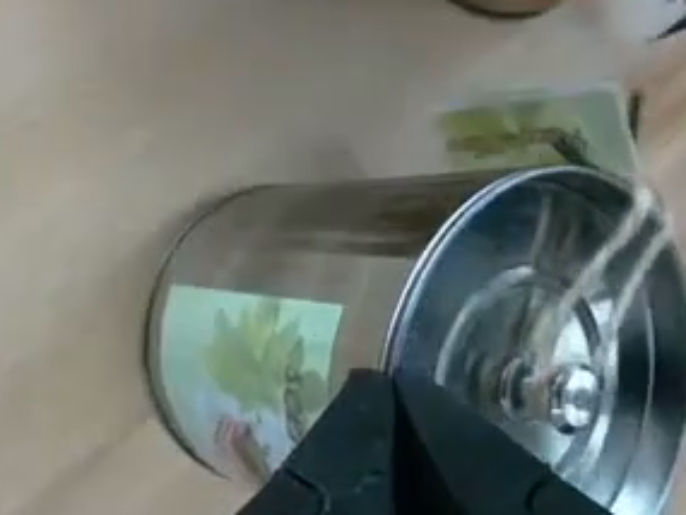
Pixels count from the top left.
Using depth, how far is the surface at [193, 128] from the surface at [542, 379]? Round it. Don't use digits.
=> Twelve centimetres
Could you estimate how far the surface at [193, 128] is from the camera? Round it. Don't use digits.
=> Twenty centimetres
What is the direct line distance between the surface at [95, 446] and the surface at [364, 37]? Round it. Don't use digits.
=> Thirteen centimetres
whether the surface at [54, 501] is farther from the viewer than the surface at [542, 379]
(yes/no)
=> Yes
